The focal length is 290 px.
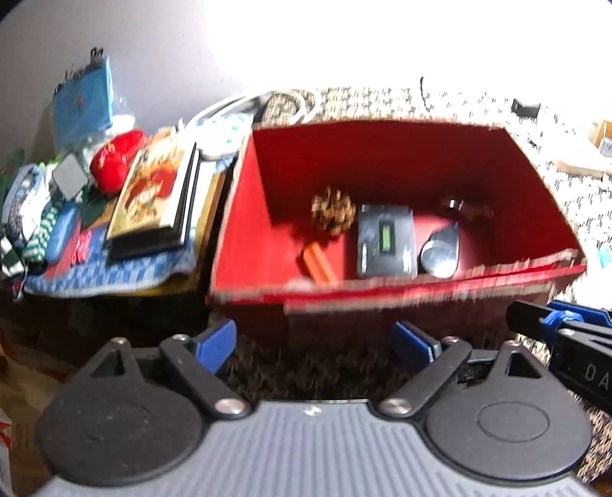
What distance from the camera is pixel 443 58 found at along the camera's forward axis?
467 mm

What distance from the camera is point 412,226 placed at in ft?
0.990

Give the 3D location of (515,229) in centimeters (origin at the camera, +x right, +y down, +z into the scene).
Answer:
(21.7, -2.7, 25.6)

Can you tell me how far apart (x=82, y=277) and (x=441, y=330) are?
0.530 meters

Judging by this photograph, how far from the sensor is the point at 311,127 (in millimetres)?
262

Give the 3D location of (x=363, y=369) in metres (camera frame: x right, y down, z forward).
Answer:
(0.045, 0.108, 0.252)

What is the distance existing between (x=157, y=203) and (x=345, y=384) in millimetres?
344

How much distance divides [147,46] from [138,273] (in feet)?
1.669

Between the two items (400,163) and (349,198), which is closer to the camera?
(400,163)

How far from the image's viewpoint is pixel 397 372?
247mm

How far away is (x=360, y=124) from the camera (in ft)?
0.855

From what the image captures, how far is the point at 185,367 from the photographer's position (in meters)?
0.074

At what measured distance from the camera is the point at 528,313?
120 millimetres

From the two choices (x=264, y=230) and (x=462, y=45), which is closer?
(x=264, y=230)

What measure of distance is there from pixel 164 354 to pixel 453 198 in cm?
35.6

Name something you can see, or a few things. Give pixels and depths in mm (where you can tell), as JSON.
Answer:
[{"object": "blue case", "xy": [59, 233]}, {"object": "pine cone", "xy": [332, 210], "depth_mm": 305}, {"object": "red open box", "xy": [244, 229], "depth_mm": 240}, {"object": "red pouch", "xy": [114, 161], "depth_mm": 425}, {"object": "blue card", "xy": [84, 103]}, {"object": "small green screen", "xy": [386, 240], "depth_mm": 296}]

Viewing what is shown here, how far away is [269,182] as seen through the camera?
1.019 feet

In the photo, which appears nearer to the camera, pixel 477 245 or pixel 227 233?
pixel 227 233
